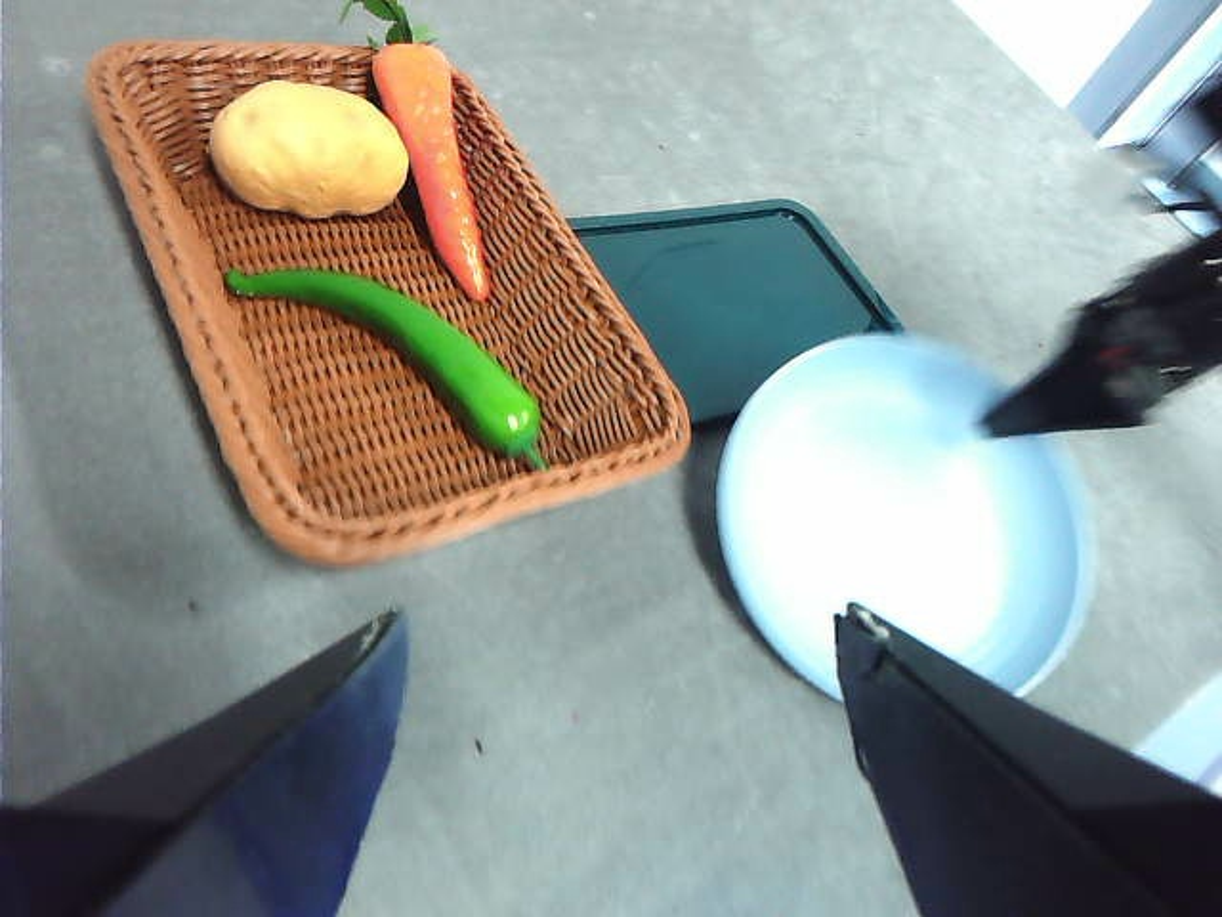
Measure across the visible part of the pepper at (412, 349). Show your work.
Actual size ≈ 14.6 cm
Edges: (280, 269), (541, 427)
Apparent size = √((541 − 280)² + (427 − 269)²) = 305 px
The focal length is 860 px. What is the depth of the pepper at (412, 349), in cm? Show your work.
Depth = focal length × actual size ÷ apparent size = 860 × 14.6 ÷ 305 = 41.2 cm
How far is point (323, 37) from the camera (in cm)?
56.8
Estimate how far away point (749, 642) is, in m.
0.419
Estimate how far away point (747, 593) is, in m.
0.418
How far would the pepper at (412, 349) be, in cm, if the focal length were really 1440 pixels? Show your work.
Depth = focal length × actual size ÷ apparent size = 1440 × 14.6 ÷ 305 = 68.9 cm
